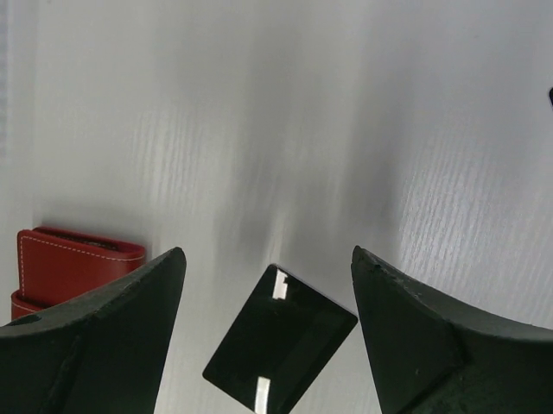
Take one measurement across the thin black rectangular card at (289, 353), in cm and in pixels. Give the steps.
Real size ≈ 5.4 cm
Edges: (235, 319), (319, 373)
Apparent size = √((319 - 235)² + (373 - 319)²) = 100 px
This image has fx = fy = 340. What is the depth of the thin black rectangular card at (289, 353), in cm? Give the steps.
Distance from the camera = focal length · real size / apparent size = 340 · 5.4 / 100 = 18.4 cm
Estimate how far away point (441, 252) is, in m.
0.156
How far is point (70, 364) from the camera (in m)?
0.064
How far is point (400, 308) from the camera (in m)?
0.093
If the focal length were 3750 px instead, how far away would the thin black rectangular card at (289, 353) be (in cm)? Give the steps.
Distance from the camera = focal length · real size / apparent size = 3750 · 5.4 / 100 = 202.5 cm
